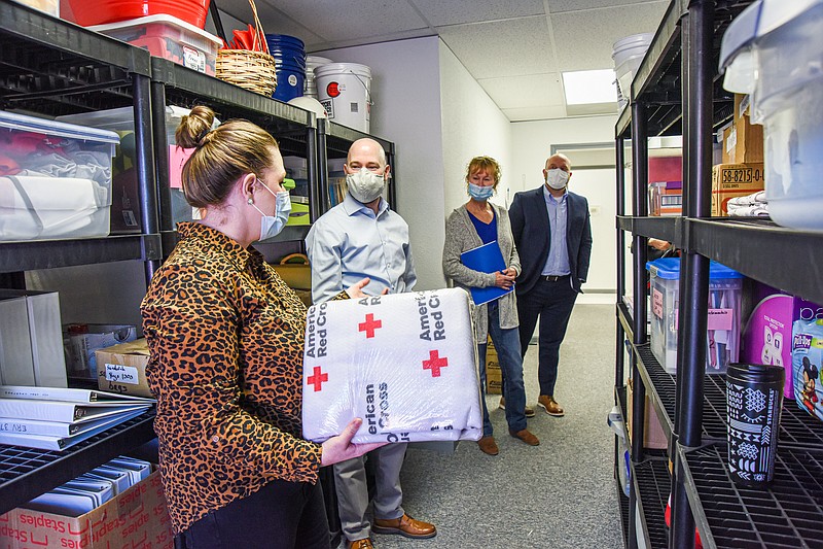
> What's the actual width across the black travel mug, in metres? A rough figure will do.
About 0.1 m
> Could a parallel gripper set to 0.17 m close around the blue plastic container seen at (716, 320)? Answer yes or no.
No
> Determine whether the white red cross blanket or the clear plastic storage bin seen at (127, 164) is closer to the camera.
The white red cross blanket
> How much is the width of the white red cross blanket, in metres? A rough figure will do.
About 0.4 m
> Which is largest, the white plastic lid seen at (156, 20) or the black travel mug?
The white plastic lid
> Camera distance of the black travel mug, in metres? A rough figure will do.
About 1.4 m
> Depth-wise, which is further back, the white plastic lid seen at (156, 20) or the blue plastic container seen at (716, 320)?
The white plastic lid
